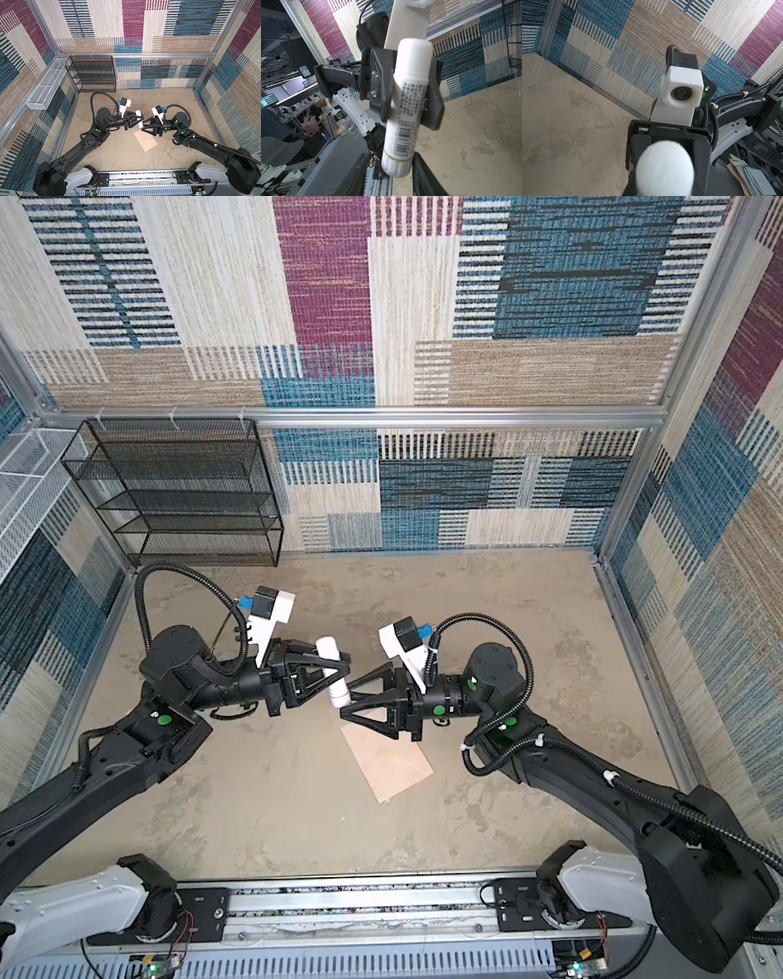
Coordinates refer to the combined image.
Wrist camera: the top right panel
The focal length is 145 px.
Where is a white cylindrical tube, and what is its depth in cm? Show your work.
Pixel: (665, 176)
Opposite edges: (635, 181), (694, 181)
Apparent size = 694 - 635 = 59 px
Physical size ≈ 2.4 cm
Depth = focal length * physical size / apparent size = 145 * 2.4 / 59 = 5.9 cm
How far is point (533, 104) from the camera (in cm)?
46.2
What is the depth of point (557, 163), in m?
0.376
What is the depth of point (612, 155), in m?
0.481
